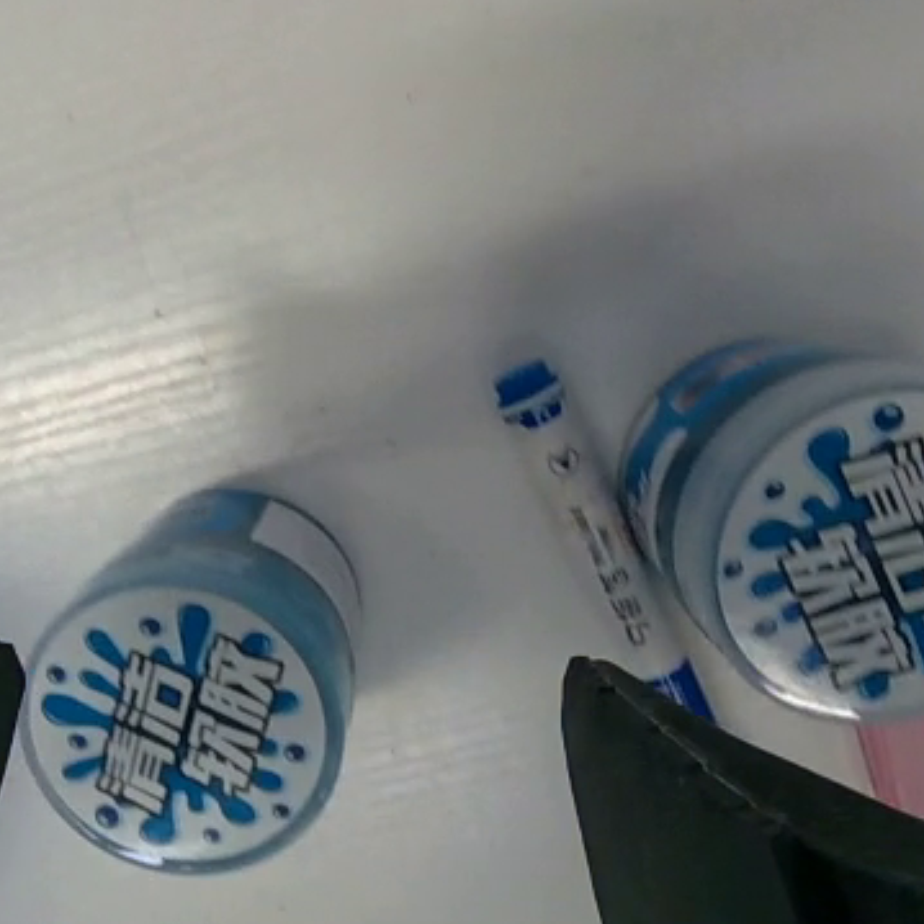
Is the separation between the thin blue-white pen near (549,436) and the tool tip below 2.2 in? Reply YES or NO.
NO

